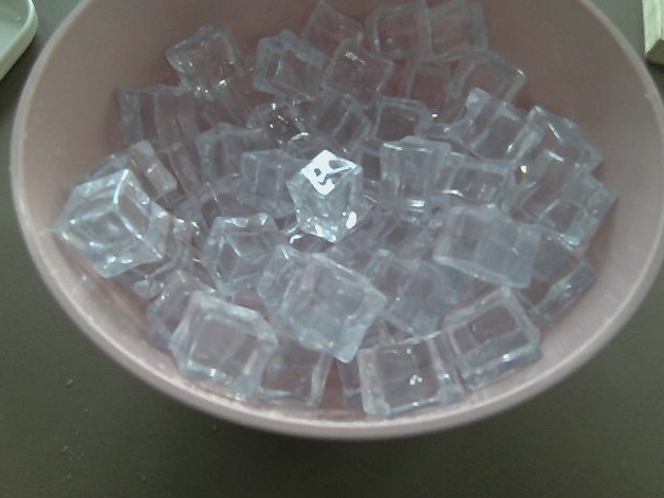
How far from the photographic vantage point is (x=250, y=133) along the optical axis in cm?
20.0

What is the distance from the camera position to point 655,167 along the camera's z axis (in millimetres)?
155

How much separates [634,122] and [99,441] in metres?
0.235

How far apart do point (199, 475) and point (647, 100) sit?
21.3cm

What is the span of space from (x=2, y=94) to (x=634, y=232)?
12.34 inches

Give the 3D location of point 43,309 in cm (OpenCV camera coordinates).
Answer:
(-13.0, 2.7, 22.1)

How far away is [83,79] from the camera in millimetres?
169

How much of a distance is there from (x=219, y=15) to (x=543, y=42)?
5.20 inches

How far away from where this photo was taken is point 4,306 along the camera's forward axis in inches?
8.71

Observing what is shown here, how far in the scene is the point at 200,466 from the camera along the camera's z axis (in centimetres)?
19.5

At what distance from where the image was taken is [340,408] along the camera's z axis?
0.156 metres

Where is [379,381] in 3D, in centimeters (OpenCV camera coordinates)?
(1.4, 3.9, 14.4)

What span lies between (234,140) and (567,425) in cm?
18.2

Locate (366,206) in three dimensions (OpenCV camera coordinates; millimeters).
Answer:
(13, -16, 192)

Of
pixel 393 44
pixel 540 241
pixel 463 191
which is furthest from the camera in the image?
pixel 393 44

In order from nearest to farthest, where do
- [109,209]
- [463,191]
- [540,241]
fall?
[109,209] → [540,241] → [463,191]

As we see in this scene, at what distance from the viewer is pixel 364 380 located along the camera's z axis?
14.6 centimetres

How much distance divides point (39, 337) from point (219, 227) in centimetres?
10.9

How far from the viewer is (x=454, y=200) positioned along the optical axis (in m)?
0.184

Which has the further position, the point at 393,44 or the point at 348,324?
the point at 393,44

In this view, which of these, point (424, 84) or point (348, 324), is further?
point (424, 84)

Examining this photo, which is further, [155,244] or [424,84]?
[424,84]

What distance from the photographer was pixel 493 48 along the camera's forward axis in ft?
0.701
